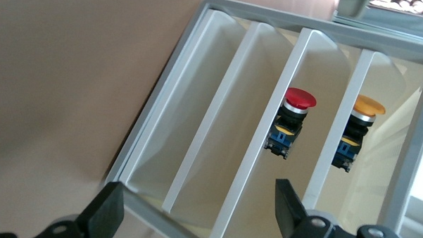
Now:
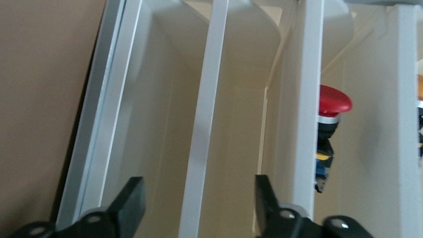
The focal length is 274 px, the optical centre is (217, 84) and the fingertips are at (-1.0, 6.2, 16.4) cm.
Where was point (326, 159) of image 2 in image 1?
[290, 135]
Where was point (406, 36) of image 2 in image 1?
[360, 70]
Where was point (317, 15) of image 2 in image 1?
[302, 46]
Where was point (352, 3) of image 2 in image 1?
[338, 43]
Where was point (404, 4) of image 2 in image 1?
[368, 50]
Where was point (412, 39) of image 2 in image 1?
[363, 72]
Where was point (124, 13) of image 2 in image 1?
[199, 24]
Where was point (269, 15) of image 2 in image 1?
[289, 40]
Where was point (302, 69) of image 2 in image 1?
[282, 74]
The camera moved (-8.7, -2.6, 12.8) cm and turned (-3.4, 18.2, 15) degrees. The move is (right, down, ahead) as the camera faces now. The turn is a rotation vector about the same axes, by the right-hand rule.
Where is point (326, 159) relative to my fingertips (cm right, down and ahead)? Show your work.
Same point in image 1: (290, 135)
Lens distortion: small
With the camera's turn undone = (290, 135) rotated by (3.4, -18.2, -15) degrees = (210, 108)
Disparity in x = 210 − 326 = -116 px
Pixels from centre = 210 − 217 = -7 px
Depth = (focal length × move right − pixels from centre × move ahead) ÷ disparity = (274 × (-8.7) − (-7) × 12.8) ÷ (-116) = (-2383.8 − (-89.6)) ÷ (-116) = -2294.2 ÷ (-116) = 19.8 cm
Right of the camera = (x − centre x) × depth ÷ focal length = (326 − 217) × 19.8 ÷ 274 = 7.9 cm
Down from the camera = (y − centre y) × depth ÷ focal length = (159 − 84) × 19.8 ÷ 274 = 5.4 cm
From the fingertips = (right, down, depth) − fingertips = (7.9, 5.4, 19.8) − (-1.0, 6.2, 16.4) = (8.9, -0.8, 3.4) cm
Between the fingers? no
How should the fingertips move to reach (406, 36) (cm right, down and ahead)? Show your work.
Same point in image 1: (360, 70)
Lens distortion: small
With the camera's turn undone = (360, 70) rotated by (3.4, -18.2, -15) degrees = (254, 33)
Disparity in x = 254 − 406 = -152 px
Pixels from centre = 254 − 217 = 37 px
Depth = (focal length × move right − pixels from centre × move ahead) ÷ disparity = (274 × (-8.7) − 37 × 12.8) ÷ (-152) = (-2383.8 − 473.6) ÷ (-152) = -2857.4 ÷ (-152) = 18.8 cm
Right of the camera ≈ 13.1 cm
Down from the camera ≈ -3.4 cm
From the fingertips = (right, down, depth) − fingertips = (13.1, -3.4, 18.8) − (-1.0, 6.2, 16.4) = (14.1, -9.6, 2.4) cm
Between the fingers? no
